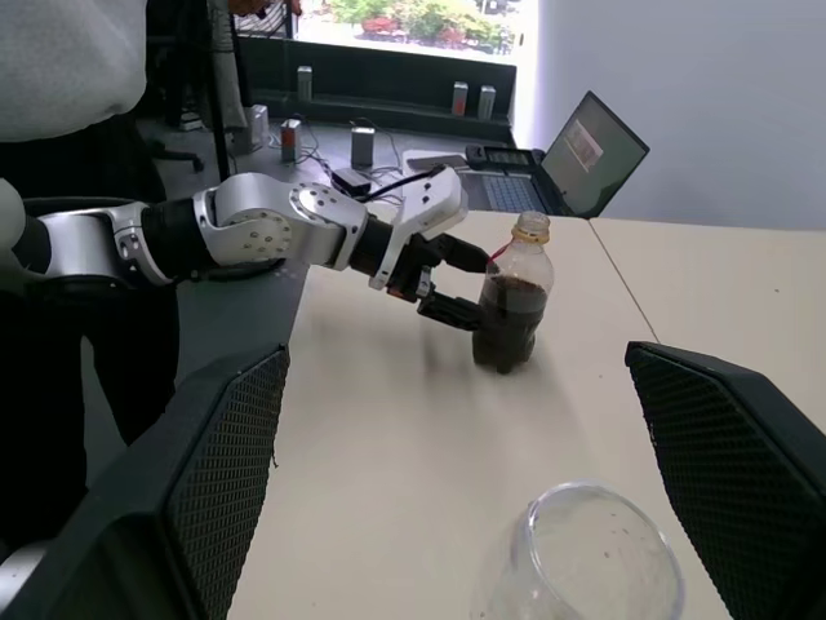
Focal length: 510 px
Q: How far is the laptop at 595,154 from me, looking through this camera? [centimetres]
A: 91.9 centimetres
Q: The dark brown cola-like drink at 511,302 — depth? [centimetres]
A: 43.5 centimetres
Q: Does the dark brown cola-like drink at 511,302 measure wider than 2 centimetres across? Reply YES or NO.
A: YES
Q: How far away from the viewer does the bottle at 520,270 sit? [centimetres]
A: 42.8 centimetres
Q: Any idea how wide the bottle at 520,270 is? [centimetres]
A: 5.5 centimetres
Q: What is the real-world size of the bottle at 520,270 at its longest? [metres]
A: 0.144 metres
